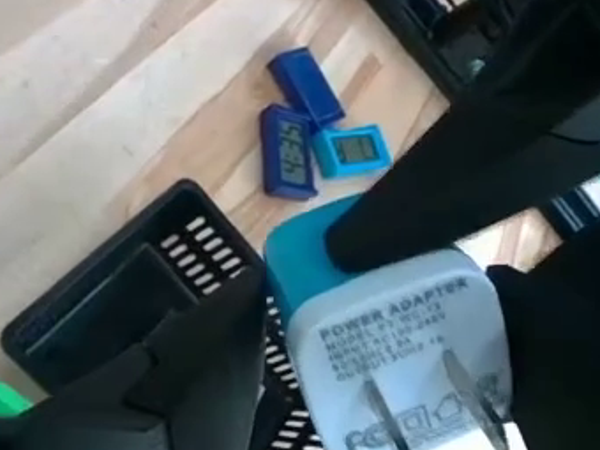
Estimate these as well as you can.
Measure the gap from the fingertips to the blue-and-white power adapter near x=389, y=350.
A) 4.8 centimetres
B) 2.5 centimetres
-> B)
